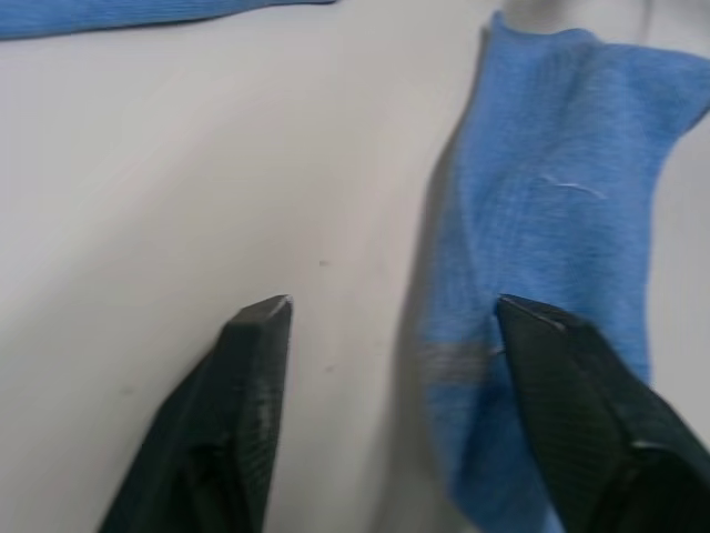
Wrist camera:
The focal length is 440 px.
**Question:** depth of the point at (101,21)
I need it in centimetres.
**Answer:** 13.1cm

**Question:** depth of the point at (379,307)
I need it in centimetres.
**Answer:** 11.5cm

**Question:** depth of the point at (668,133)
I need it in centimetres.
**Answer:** 13.3cm

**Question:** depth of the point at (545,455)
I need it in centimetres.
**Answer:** 7.2cm

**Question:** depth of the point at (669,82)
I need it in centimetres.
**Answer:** 13.2cm

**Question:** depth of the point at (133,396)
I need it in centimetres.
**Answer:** 9.0cm

